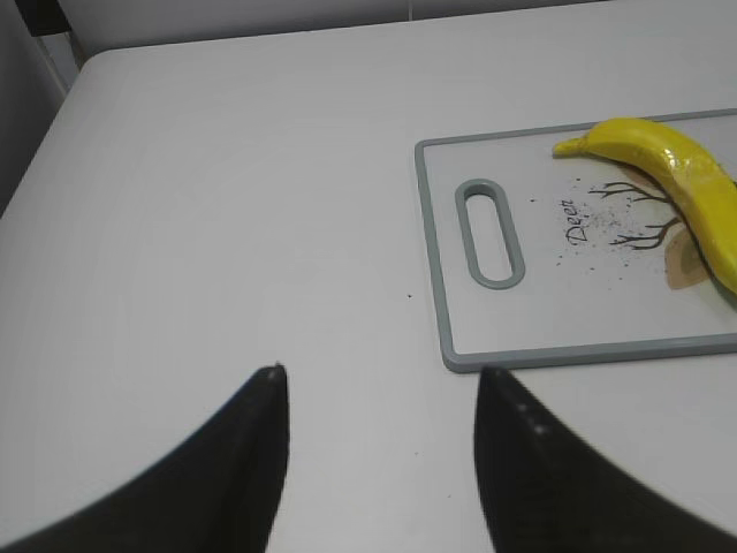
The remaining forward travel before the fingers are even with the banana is 31.0 cm.
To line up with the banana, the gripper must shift right.
